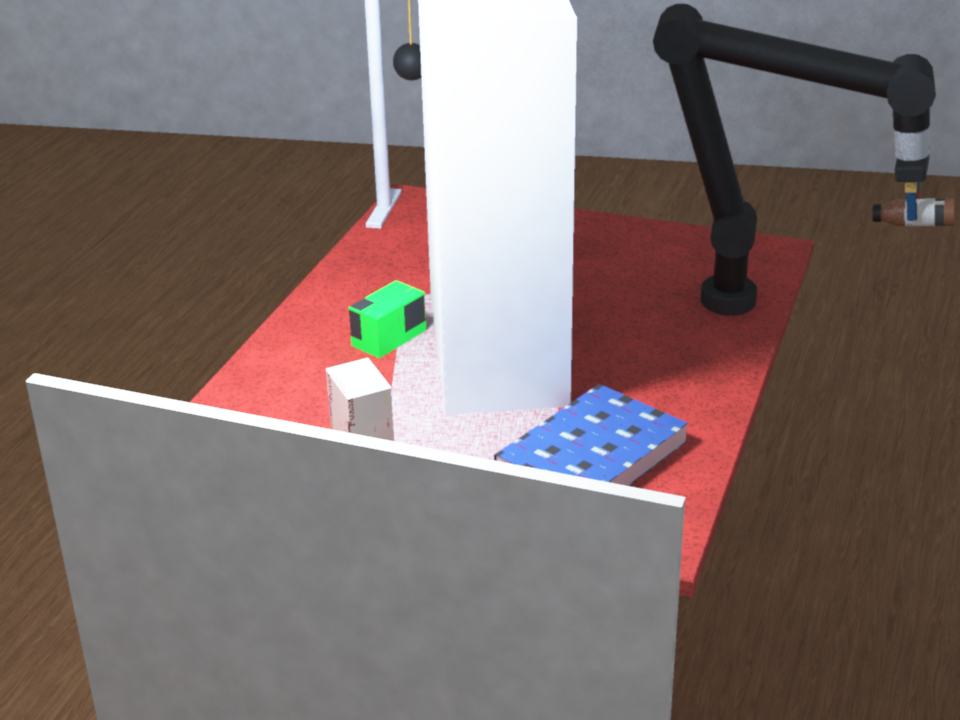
Query: width of the box @ (387,319)?
Result: about 10 centimeters
Query: Guess how far the bottle @ (924,212) is from the lens.
Result: about 245 centimeters
Query: Can you measure the book @ (599,439) to the ball @ (408,61)?
Result: about 91 centimeters
